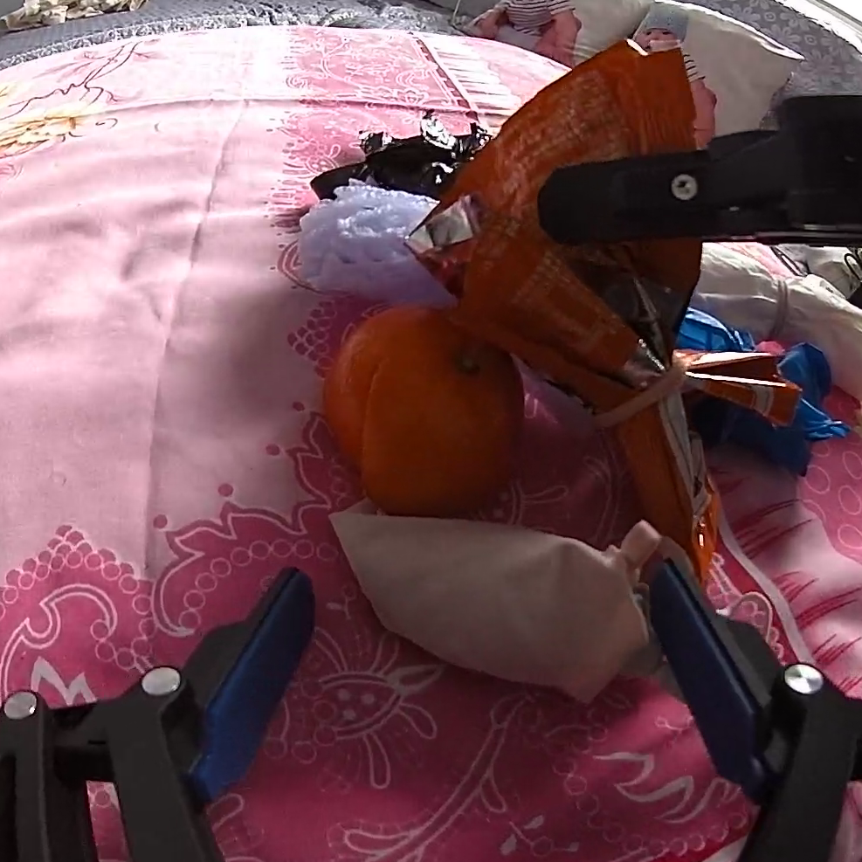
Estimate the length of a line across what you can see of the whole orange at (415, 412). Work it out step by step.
True size: about 5.4 cm
Opposite edges: (323, 394), (518, 433)
Size in pixels = sqrt((518 - 323)^2 + (433 - 394)^2) = 199 px
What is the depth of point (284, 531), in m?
0.129
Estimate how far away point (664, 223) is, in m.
0.096
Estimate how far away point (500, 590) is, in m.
0.107
